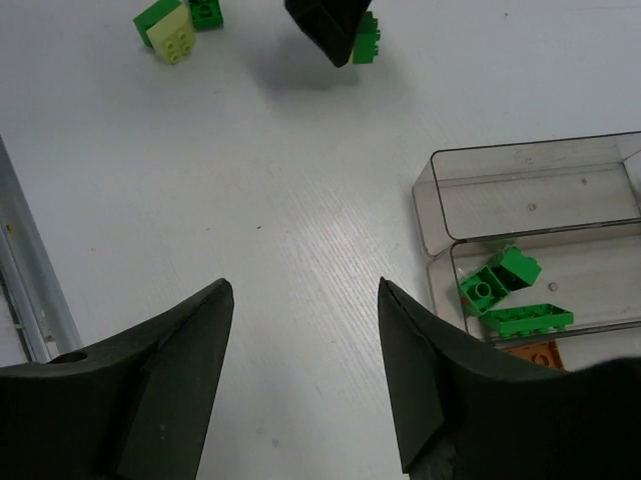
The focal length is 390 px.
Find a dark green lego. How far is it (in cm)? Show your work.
Pixel: (517, 270)
Edges: (502, 251), (530, 286)
Size in the image = √((530 − 502)² + (286 − 251)²) = 45 px
Physical size ≈ 3.5 cm
Depth = focal length × physical size / size in the image = 390 × 3.5 / 45 = 30.3 cm
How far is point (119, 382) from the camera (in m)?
0.072
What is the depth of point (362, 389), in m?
0.326
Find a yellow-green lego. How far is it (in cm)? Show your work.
Pixel: (172, 35)
Edges: (155, 51), (191, 24)
Size in the image = √((191 − 155)² + (51 − 24)²) = 45 px
Physical size ≈ 4.4 cm
Depth = focal length × physical size / size in the image = 390 × 4.4 / 45 = 38.1 cm
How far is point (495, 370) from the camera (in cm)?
6.8
